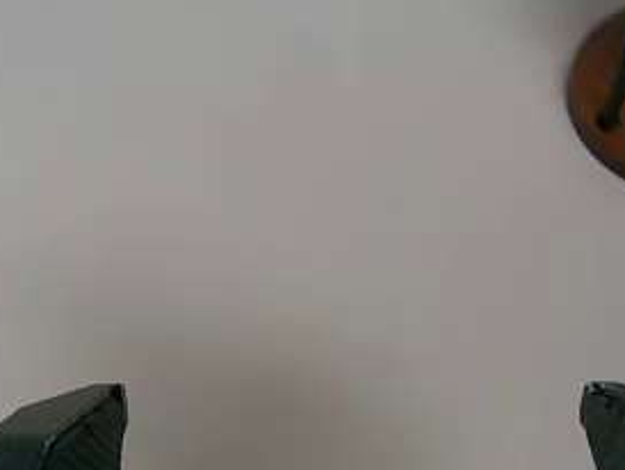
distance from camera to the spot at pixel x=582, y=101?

36.0 cm

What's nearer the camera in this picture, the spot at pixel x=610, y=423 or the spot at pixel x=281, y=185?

the spot at pixel x=610, y=423

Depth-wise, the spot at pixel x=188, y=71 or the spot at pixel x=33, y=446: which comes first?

the spot at pixel x=33, y=446

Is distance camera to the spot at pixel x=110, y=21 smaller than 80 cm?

yes

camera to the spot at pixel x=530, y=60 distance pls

38.5 cm

